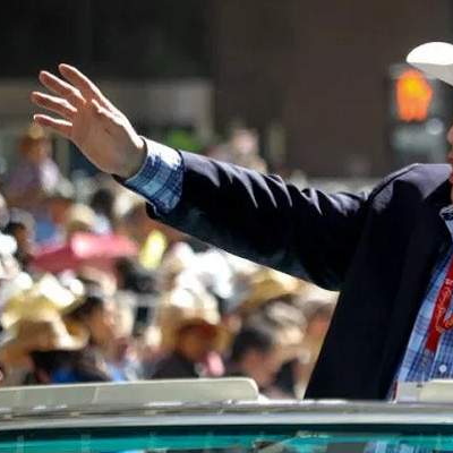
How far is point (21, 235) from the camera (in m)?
23.094
